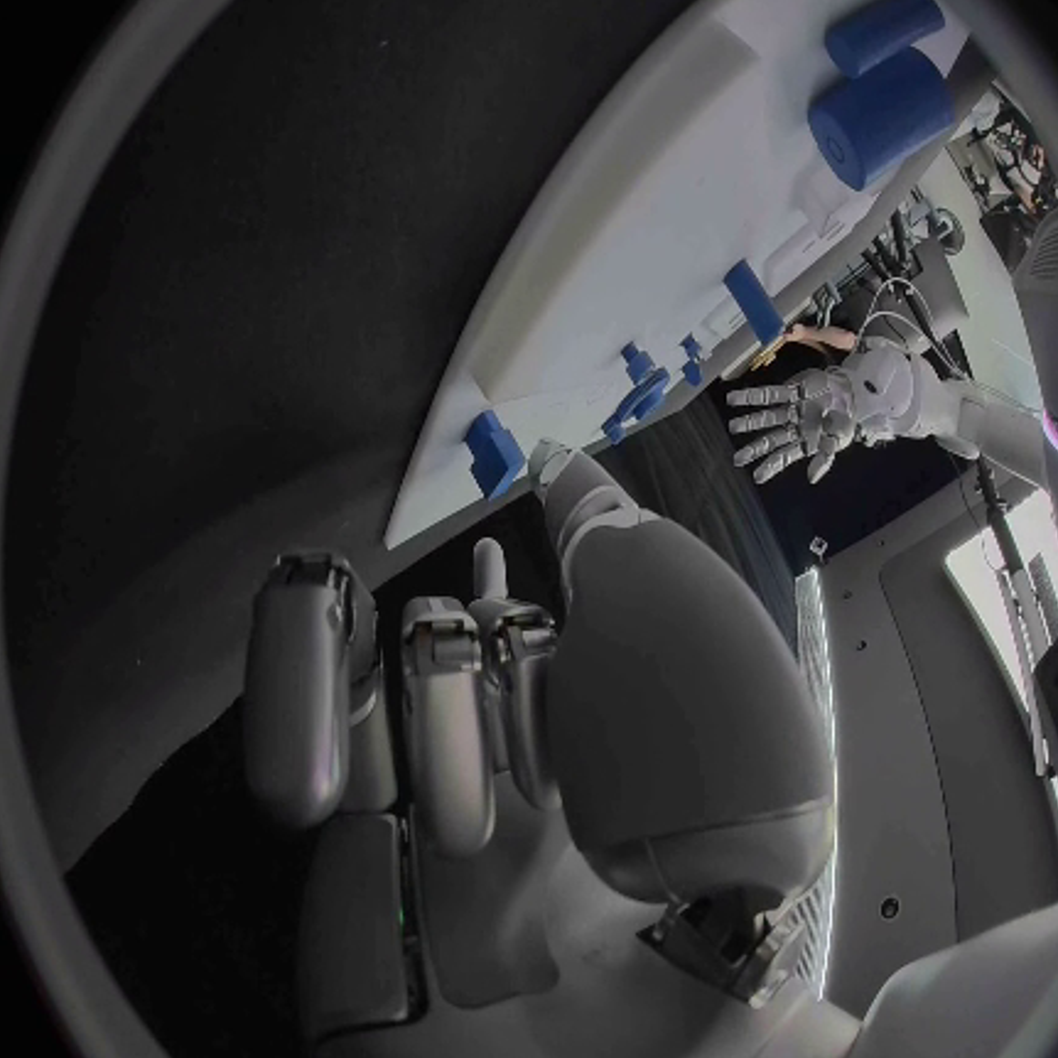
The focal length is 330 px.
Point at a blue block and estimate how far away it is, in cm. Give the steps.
Position in the image: (499, 457)
Opposite edges: (474, 462), (513, 442)
Size in pixels = sqrt((513 - 474)^2 + (462 - 442)^2) = 44 px
Actual size ≈ 1.8 cm
Depth = focal length * actual size / size in pixels = 330 * 1.8 / 44 = 13.5 cm
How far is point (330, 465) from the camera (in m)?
0.09
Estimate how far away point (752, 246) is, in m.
0.12
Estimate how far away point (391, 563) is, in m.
0.21
